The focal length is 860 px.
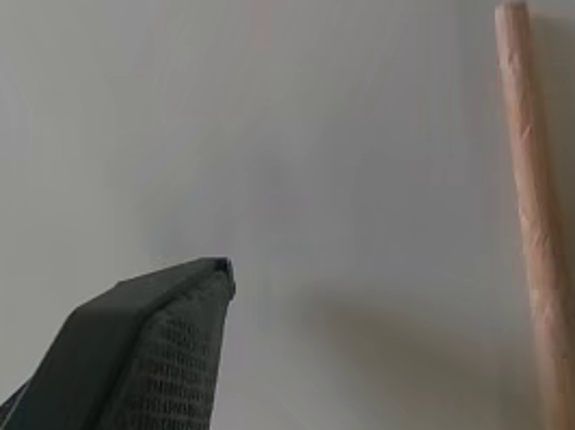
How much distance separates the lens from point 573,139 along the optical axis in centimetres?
11.1

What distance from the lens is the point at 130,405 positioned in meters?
0.072

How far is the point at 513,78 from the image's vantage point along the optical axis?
113 millimetres

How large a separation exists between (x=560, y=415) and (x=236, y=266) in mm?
47

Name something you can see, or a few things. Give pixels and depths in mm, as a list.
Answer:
- stick [550,353]: 109 mm

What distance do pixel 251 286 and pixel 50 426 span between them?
5.2cm

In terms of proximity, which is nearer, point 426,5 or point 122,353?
point 122,353

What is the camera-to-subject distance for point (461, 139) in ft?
0.372

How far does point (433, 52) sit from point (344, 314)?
37 mm

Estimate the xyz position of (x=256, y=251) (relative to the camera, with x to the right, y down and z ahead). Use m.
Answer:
(-0.004, 0.005, 0.117)

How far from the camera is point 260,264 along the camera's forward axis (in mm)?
117

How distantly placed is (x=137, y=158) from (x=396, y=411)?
0.162 ft

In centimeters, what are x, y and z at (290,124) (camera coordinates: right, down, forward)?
(0.1, -1.2, 11.8)

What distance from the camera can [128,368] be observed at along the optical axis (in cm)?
7.3

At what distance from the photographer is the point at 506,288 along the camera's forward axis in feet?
0.362

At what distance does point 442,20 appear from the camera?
0.115 metres

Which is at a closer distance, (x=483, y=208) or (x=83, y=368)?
(x=83, y=368)
